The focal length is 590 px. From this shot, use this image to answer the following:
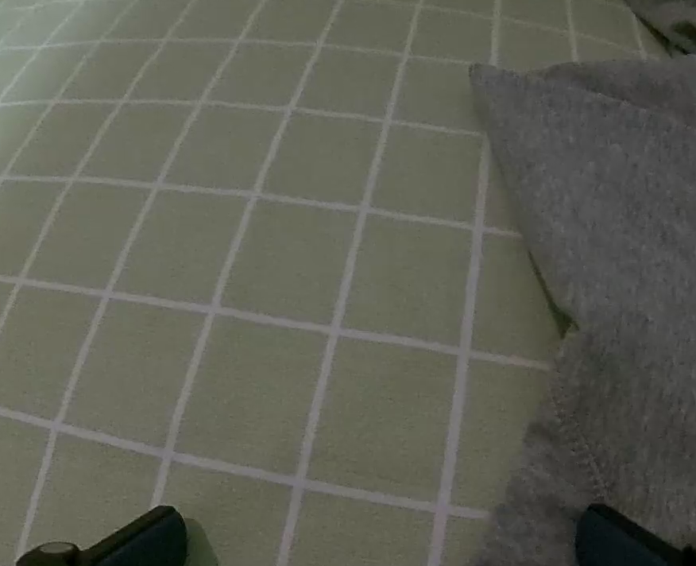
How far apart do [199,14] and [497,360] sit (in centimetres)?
22.7

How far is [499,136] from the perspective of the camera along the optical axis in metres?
0.212

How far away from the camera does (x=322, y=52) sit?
0.816 feet

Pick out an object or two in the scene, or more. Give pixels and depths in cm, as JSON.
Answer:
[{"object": "green checked bed", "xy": [240, 240], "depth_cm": 19.2}]

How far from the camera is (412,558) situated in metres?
0.137

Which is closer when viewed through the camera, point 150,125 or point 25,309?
point 25,309

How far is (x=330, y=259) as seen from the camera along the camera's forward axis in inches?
7.38

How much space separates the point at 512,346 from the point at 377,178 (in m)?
0.077

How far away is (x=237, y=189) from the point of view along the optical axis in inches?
8.07

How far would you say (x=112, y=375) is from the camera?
16.7cm

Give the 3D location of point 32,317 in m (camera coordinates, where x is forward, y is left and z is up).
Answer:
(0.179, 0.107, -0.009)

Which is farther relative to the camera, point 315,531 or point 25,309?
point 25,309

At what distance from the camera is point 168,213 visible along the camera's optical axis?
200mm

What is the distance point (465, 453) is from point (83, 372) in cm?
11.7

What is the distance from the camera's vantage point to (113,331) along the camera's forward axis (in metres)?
0.175

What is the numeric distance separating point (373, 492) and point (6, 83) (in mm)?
267

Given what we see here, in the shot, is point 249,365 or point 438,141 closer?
point 249,365

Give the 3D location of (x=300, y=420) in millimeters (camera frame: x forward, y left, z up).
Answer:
(158, 13, -38)
